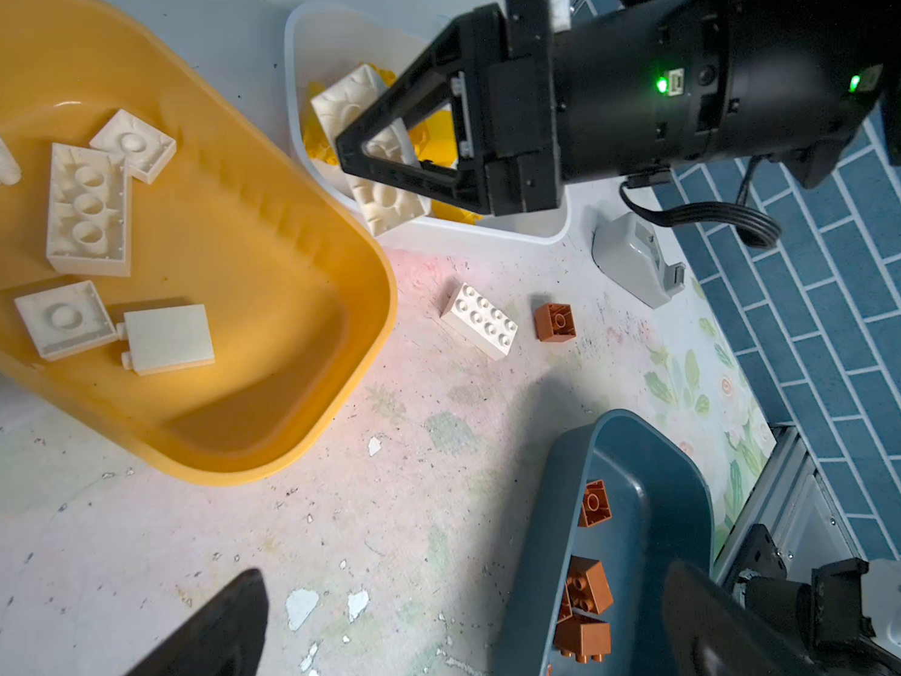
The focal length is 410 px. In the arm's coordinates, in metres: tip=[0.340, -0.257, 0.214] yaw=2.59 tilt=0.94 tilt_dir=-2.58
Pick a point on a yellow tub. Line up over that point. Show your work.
Yellow tub: at (25, 55)
Spot straight below the gripper: (294, 534)
Error right in the image ≈ -0.168 m
Error up in the image ≈ 0.224 m
Image right, in the arm's axes = (cos(yaw), sin(yaw)) = (cos(2.59), sin(2.59)) = (-0.852, 0.524)
Image up, in the arm's axes = (-sin(yaw), cos(yaw)) = (-0.524, -0.852)
Move = error right · image right + error up · image up = -0.168 · (-0.852, 0.524) + 0.224 · (-0.524, -0.852) = (0.026, -0.279) m
Target = tip + move = (0.340, -0.257) + (0.026, -0.279) = (0.366, -0.536) m
Length of the move = √(0.026² + (-0.279)²) = 0.280 m
Already lined up (within 0.02 m)? 0.280 ≥ 0.02, so no
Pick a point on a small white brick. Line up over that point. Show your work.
Small white brick: at (470, 316)
Spot straight below the gripper: (294, 534)
Error right in the image ≈ 0.120 m
Error up in the image ≈ 0.157 m
Image right, in the arm's axes = (cos(yaw), sin(yaw)) = (cos(2.59), sin(2.59)) = (-0.852, 0.524)
Image up, in the arm's axes = (-sin(yaw), cos(yaw)) = (-0.524, -0.852)
Move = error right · image right + error up · image up = 0.120 · (-0.852, 0.524) + 0.157 · (-0.524, -0.852) = (-0.185, -0.071) m
Target = tip + move = (0.340, -0.257) + (-0.185, -0.071) = (0.155, -0.328) m
Length of the move = √((-0.185)² + (-0.071)²) = 0.198 m
Already lined up (within 0.02 m)? 0.198 ≥ 0.02, so no
